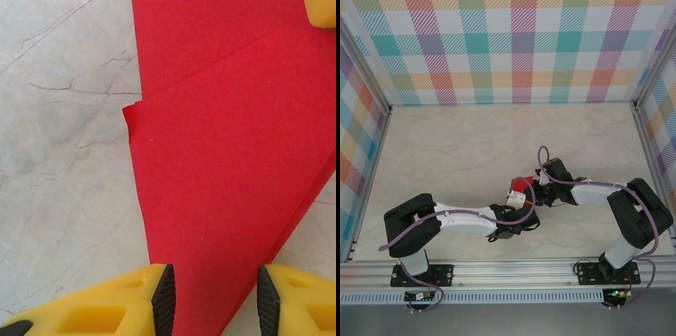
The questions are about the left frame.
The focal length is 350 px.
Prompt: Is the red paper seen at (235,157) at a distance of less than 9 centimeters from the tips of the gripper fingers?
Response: Yep.

